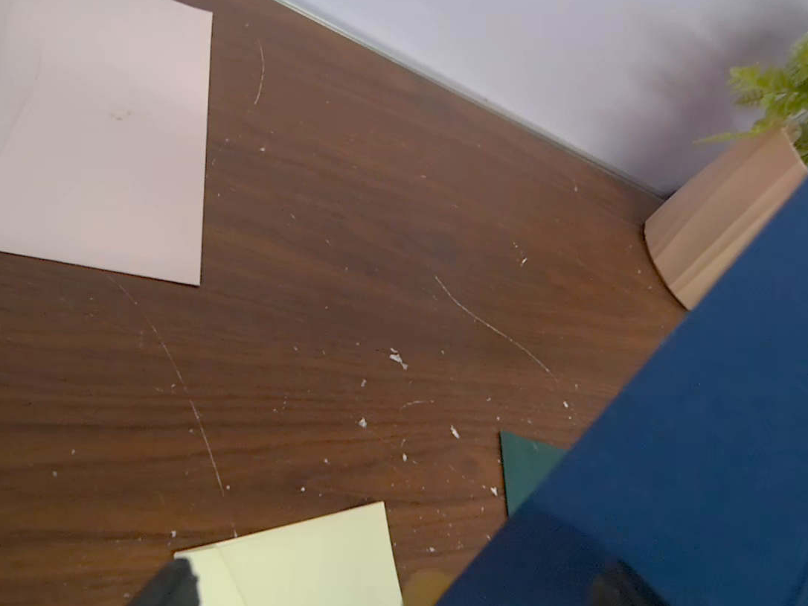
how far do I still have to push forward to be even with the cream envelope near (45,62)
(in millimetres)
247 millimetres

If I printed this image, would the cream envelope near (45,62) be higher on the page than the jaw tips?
yes

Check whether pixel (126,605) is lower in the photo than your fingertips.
yes

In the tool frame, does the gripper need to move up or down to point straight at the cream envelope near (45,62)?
up

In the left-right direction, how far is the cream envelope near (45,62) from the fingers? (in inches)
7.8 inches to the left

